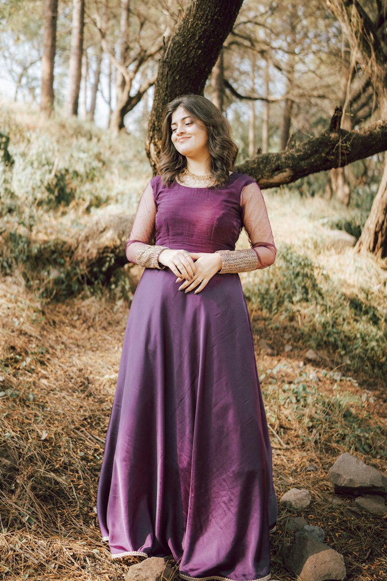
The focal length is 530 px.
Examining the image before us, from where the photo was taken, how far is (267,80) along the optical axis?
466 inches

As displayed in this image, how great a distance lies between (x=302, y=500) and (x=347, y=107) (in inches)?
211

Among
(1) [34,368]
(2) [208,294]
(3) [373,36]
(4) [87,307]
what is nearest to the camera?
(2) [208,294]

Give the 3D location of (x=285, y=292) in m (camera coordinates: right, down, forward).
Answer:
(0.99, 0.02, 5.75)

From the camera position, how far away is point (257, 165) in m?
4.05

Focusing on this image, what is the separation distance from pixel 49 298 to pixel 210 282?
279cm

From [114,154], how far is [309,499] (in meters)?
6.97

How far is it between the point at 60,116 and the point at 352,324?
6.87 meters

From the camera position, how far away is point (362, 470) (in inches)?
125

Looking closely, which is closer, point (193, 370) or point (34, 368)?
point (193, 370)

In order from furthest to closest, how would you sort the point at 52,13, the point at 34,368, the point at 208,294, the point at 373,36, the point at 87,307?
the point at 52,13, the point at 373,36, the point at 87,307, the point at 34,368, the point at 208,294

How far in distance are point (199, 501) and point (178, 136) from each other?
160 cm

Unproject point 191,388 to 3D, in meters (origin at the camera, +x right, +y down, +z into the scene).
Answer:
(-0.01, 0.42, 2.30)

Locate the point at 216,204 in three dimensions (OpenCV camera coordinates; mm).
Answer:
(102, -383, 2338)

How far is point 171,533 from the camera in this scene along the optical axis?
2.37 m

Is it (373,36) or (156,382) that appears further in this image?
(373,36)

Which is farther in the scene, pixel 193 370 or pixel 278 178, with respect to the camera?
pixel 278 178

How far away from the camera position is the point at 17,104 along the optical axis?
9.94 metres

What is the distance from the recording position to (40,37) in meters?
20.8

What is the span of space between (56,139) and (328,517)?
22.2ft

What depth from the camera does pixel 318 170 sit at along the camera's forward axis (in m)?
3.98

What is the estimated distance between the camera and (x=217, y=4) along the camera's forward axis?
3285 millimetres

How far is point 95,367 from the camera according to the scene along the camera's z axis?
4.09 meters
